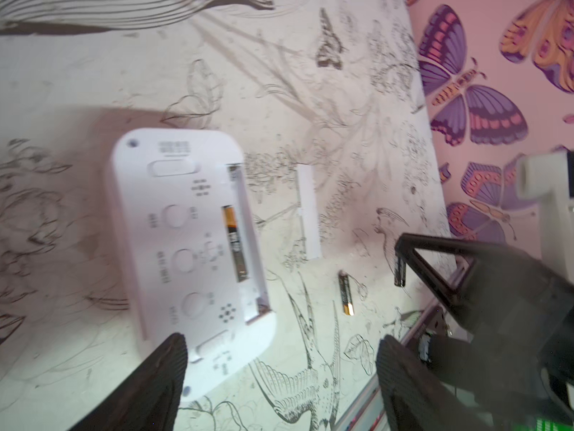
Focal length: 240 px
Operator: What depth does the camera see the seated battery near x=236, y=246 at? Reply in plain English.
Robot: Roughly 148 millimetres from the viewpoint.
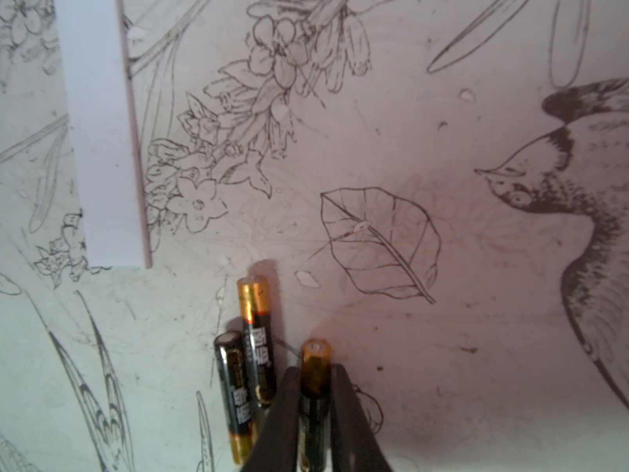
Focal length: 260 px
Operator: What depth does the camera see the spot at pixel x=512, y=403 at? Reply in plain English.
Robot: Roughly 91 millimetres from the viewpoint.
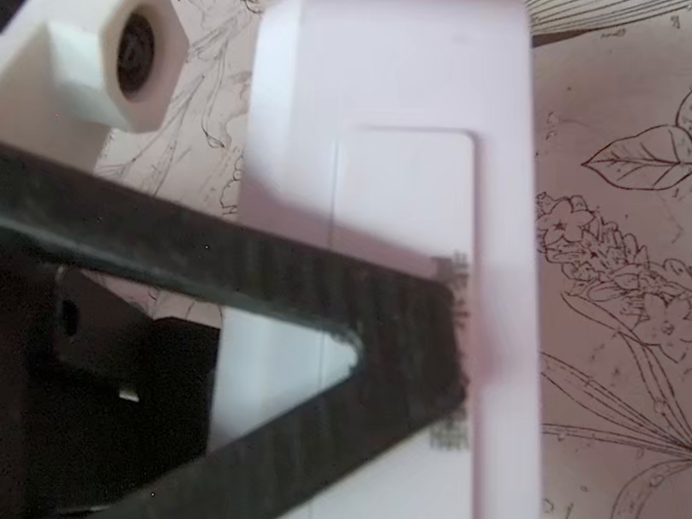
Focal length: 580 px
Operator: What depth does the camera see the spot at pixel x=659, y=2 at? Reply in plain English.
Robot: Roughly 243 millimetres from the viewpoint.
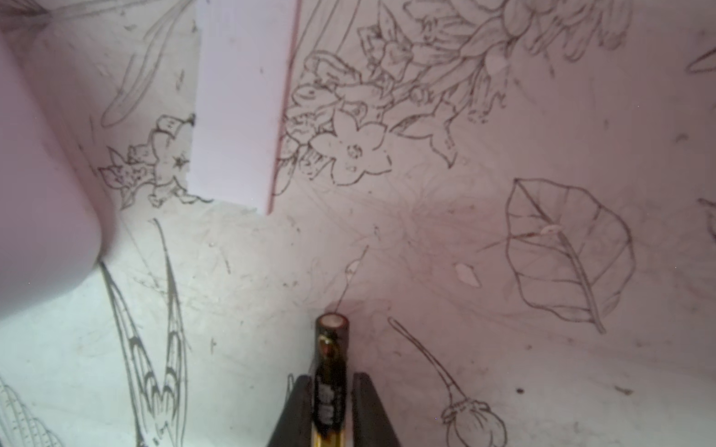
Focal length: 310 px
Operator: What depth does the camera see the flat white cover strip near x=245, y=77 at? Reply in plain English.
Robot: Roughly 83 millimetres from the viewpoint.
